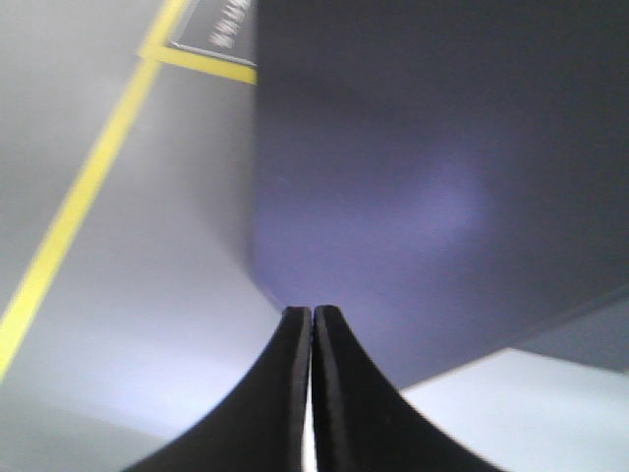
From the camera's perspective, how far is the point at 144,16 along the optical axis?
56.41 inches

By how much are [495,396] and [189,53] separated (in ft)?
3.896

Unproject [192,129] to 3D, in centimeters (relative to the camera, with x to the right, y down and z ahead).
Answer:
(-33.1, -25.5, 128.4)

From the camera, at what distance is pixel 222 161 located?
1251mm

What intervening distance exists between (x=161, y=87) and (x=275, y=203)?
85.3 cm

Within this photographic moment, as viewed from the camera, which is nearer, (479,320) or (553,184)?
(553,184)

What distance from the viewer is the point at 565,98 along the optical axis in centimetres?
29.7

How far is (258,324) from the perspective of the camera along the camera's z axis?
106.0cm

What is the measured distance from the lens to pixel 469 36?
30.5 centimetres

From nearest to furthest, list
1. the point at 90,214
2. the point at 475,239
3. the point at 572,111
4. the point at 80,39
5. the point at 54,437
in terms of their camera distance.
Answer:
the point at 572,111 < the point at 475,239 < the point at 54,437 < the point at 90,214 < the point at 80,39

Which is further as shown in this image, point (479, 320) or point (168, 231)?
point (168, 231)

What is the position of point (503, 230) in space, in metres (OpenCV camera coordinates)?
(0.153, 0.004, 0.401)

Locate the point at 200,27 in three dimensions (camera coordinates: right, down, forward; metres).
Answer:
(-0.343, -0.586, 1.431)

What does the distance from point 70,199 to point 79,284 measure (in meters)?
0.220

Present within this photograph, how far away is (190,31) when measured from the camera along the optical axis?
4.658 ft

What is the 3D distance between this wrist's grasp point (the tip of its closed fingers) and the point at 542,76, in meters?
0.254

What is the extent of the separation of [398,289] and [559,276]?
0.208 metres

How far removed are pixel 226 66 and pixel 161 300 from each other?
69.5 cm

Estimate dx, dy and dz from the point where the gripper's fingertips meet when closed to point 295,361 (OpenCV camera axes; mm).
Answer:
(-4, -5, -31)

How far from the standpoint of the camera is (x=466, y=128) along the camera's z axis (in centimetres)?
35.4

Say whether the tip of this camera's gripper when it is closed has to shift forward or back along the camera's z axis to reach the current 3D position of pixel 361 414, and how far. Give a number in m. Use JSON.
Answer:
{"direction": "back", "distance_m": 0.047}

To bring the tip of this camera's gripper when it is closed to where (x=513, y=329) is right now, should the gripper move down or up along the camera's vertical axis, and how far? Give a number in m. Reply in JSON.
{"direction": "down", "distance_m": 0.072}

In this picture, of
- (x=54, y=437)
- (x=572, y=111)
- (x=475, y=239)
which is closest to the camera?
(x=572, y=111)

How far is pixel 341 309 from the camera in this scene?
736 millimetres

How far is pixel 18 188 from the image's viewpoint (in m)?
1.179

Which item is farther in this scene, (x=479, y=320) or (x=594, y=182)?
(x=479, y=320)

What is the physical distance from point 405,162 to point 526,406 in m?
0.854
